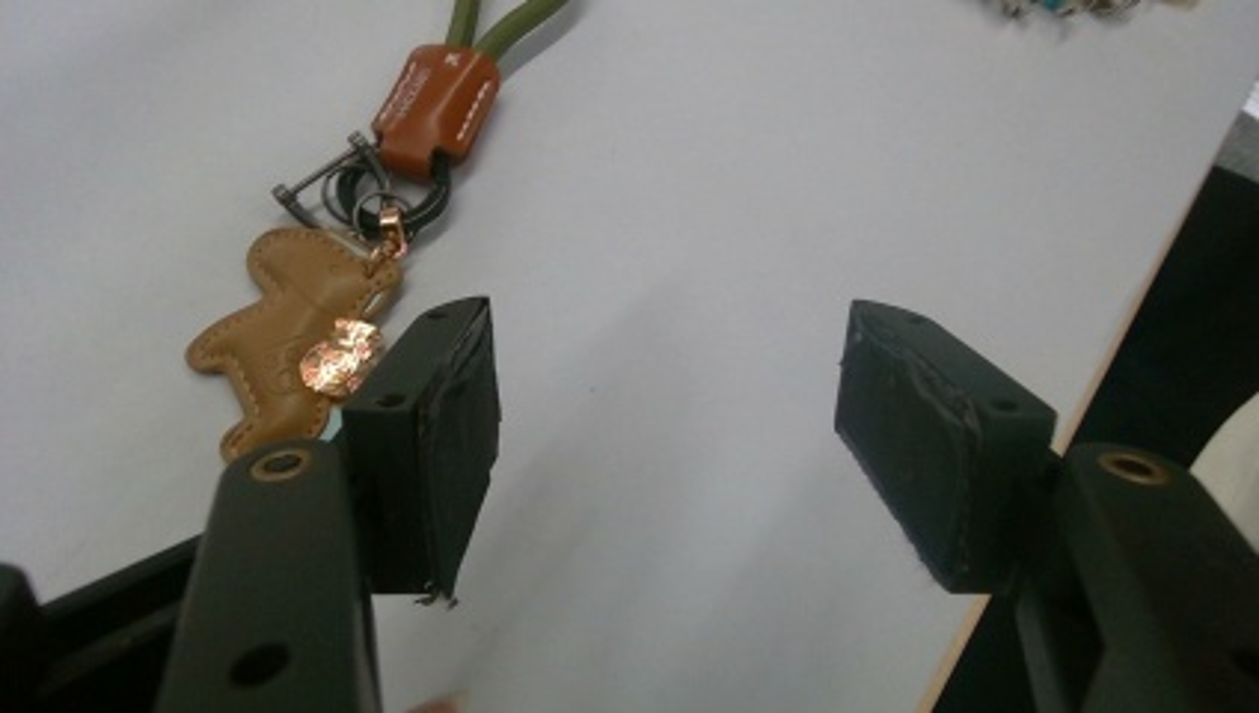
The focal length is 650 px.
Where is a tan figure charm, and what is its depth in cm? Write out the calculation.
Position in the image: (325, 286)
Opposite edges: (223, 450), (333, 239)
Apparent size = √((333 − 223)² + (450 − 239)²) = 238 px
Physical size ≈ 5.2 cm
Depth = focal length × physical size / apparent size = 650 × 5.2 / 238 = 14.2 cm
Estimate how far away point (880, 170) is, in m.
0.194
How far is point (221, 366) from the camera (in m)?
0.139
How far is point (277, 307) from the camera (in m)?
0.143
